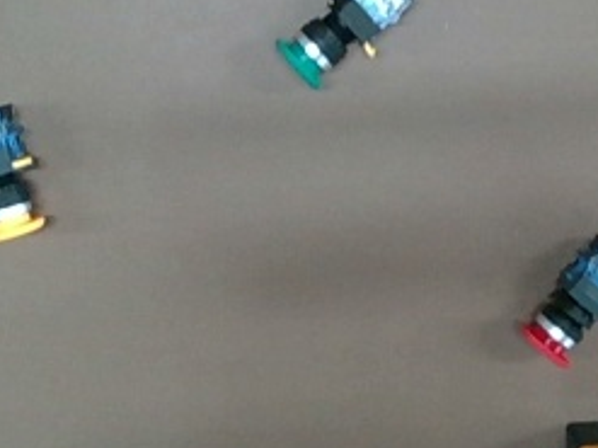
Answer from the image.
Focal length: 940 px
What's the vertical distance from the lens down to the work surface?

It's 56.3cm up.

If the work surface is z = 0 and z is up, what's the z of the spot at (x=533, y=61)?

It's 0.0cm up.

